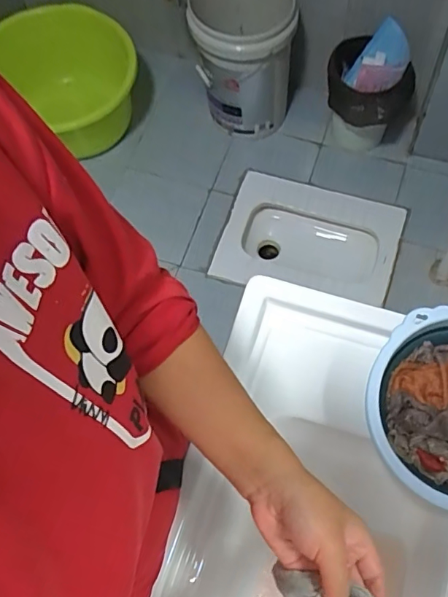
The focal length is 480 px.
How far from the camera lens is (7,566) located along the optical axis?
0.24 meters

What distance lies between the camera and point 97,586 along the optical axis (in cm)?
31.5

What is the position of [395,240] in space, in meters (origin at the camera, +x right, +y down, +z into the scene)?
(0.579, -0.177, 1.613)

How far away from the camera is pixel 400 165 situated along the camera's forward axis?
1.76 meters

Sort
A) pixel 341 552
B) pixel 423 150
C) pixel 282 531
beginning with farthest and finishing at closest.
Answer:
1. pixel 423 150
2. pixel 282 531
3. pixel 341 552

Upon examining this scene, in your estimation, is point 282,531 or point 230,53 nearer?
point 282,531

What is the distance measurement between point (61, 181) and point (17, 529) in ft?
0.61

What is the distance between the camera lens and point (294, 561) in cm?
32.0

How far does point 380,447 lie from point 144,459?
0.27m

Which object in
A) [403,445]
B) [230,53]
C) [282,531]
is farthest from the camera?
[230,53]

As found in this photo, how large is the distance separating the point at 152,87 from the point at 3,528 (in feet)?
6.26

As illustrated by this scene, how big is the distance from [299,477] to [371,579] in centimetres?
9.9

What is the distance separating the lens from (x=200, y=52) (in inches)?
63.90

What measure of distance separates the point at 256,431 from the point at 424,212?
5.275 ft

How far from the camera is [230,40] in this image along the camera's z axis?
151.3cm

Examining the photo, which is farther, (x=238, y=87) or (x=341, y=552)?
(x=238, y=87)

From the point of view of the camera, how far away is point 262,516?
1.065ft

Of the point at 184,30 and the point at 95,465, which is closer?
the point at 95,465

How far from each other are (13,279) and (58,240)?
0.03 metres

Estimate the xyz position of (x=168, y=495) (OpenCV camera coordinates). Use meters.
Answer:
(-0.054, 0.196, 0.457)

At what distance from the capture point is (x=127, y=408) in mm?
322

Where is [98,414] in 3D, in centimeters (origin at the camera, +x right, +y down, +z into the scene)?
(-7.4, 7.3, 29.6)

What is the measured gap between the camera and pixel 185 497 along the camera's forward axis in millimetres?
544
